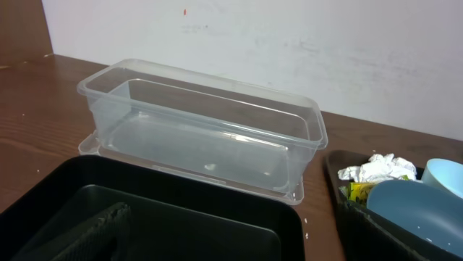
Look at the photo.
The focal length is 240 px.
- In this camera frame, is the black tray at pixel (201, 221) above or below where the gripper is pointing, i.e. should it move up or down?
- Down.
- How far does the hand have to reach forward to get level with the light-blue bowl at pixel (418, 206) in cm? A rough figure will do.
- ~17 centimetres.
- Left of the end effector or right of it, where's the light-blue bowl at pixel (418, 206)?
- Right.
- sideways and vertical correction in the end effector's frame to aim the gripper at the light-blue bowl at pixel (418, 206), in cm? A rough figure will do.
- Right: 26 centimetres, then down: 16 centimetres.
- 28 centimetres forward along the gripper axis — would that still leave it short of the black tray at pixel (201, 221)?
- No.
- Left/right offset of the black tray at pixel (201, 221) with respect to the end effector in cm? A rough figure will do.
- Left: 4 centimetres.
